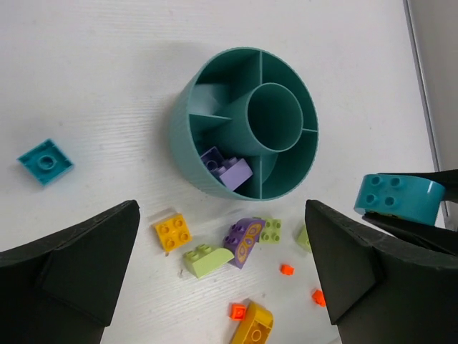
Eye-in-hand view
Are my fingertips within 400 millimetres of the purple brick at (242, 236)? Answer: Yep
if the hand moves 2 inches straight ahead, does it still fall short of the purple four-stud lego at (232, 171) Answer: Yep
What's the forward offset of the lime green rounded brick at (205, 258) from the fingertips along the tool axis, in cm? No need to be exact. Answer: For the fingertips to be even with the lime green rounded brick at (205, 258), the arm must advance 4 centimetres.
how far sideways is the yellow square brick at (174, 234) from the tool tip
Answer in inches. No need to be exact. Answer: The side offset from the fingertips to the yellow square brick at (174, 234) works out to 2 inches left.
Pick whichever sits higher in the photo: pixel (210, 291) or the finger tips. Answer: The finger tips are higher in the photo.
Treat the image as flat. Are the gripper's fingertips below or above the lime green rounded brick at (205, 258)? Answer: The gripper's fingertips appear above the lime green rounded brick at (205, 258) in the image.
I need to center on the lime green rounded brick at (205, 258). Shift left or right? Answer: In the photo, the lime green rounded brick at (205, 258) is found to the left of the gripper.
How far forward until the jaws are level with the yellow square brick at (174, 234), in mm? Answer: Ignoring sideways offset, the yellow square brick at (174, 234) is ahead of the fingertips along the gripper's axis by 59 millimetres.
